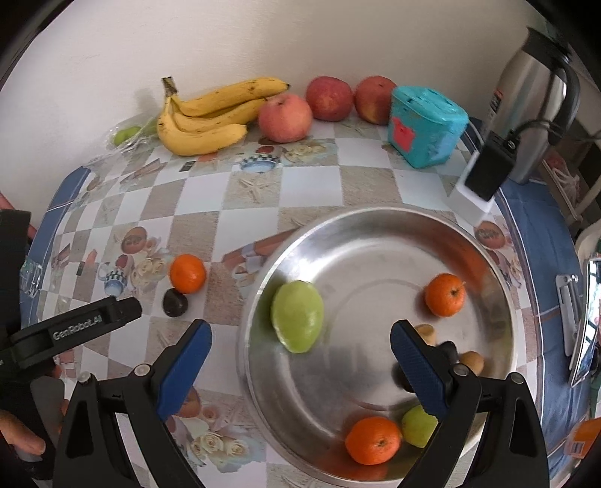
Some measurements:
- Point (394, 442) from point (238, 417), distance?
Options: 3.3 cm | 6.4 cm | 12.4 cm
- 12.4 cm
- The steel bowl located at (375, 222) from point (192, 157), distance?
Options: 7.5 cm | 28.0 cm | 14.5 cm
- 28.0 cm
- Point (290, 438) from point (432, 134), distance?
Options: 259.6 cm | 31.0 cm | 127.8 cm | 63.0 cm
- 31.0 cm
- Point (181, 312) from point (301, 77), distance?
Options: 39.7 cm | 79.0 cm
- 39.7 cm
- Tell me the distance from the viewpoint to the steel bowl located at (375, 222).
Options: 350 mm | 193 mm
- 193 mm
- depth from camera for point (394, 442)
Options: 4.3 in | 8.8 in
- 4.3 in
